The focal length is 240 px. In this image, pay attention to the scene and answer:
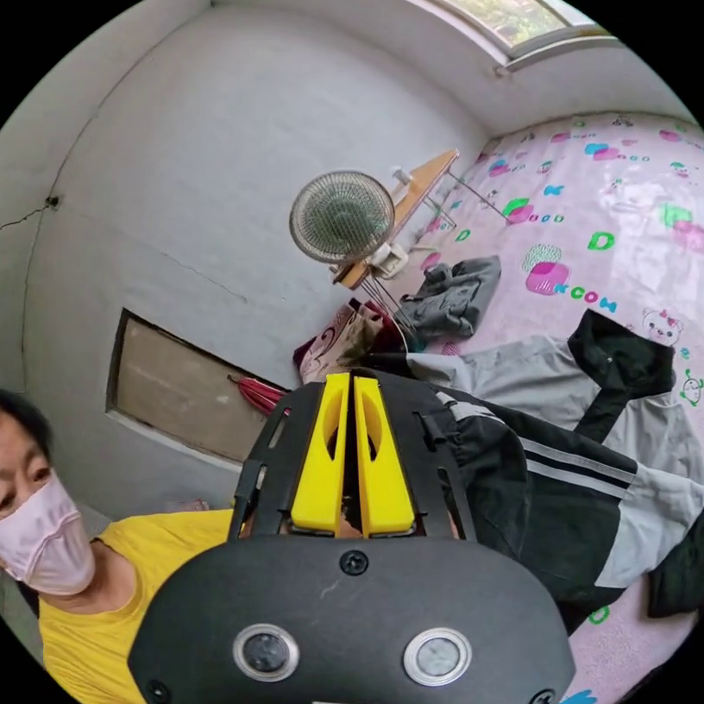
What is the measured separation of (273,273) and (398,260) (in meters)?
0.913

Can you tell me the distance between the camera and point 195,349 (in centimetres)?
140.3

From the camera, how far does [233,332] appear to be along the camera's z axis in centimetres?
141.8

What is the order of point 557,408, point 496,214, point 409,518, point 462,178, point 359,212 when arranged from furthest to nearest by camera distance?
point 462,178 → point 496,214 → point 359,212 → point 557,408 → point 409,518

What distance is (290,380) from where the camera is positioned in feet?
5.397

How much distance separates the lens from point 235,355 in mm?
1478

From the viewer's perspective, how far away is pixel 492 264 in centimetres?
71.8

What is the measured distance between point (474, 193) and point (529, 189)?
400 mm

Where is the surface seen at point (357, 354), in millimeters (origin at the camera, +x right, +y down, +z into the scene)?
(23, 8, 1008)

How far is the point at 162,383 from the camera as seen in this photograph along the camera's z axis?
1.407m

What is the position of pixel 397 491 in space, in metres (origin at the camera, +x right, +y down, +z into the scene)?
(0.013, 0.040, 0.062)

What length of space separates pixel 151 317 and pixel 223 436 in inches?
41.00

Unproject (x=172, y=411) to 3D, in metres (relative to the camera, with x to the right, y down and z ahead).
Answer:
(-1.356, 0.424, 1.494)

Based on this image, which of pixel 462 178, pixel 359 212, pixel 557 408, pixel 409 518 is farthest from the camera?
pixel 462 178

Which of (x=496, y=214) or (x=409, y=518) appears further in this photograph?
(x=496, y=214)

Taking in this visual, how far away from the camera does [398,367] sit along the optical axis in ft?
2.489

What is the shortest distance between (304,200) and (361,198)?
0.451 ft

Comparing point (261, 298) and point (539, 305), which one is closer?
point (539, 305)

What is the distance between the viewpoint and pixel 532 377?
0.441 m

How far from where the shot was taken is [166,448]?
59.51 inches

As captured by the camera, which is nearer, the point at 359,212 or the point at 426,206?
the point at 359,212

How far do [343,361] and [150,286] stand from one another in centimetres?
128.9

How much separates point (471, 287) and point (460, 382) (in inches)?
12.97
